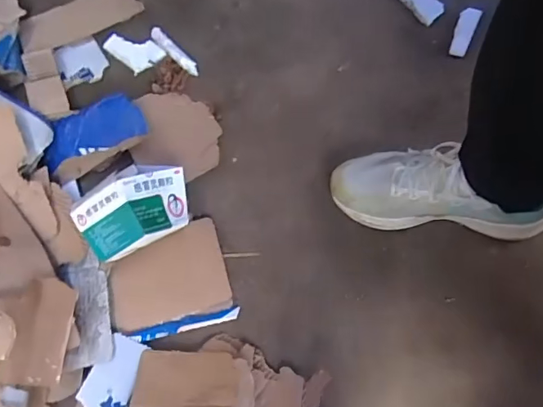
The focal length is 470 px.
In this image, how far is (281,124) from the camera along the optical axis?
0.714m

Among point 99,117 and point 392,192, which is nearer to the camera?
point 392,192

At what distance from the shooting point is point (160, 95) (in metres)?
0.743

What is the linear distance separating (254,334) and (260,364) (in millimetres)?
38

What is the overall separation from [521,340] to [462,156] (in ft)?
0.840

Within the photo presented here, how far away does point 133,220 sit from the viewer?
0.573 metres

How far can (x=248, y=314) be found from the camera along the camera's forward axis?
2.008ft

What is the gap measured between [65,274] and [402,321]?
0.438 metres

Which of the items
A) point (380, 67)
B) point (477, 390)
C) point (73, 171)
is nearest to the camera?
point (477, 390)

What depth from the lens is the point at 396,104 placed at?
0.729 meters

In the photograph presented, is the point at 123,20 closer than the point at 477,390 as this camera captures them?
No

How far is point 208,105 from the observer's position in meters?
0.742

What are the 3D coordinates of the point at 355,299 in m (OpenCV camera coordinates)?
(0.110, 0.126, 0.623)

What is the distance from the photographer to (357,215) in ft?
2.131

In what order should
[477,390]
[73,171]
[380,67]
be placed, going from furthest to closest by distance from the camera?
[380,67], [73,171], [477,390]

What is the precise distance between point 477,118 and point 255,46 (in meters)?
0.422

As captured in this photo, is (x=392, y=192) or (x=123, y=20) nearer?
(x=392, y=192)

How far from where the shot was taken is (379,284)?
0.631 meters

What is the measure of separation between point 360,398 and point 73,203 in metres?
0.453

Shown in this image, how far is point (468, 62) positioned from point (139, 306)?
24.14 inches

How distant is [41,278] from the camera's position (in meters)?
0.562

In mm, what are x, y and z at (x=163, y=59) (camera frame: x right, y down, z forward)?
(-172, -231, 756)

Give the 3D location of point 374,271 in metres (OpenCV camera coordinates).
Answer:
(0.139, 0.092, 0.636)
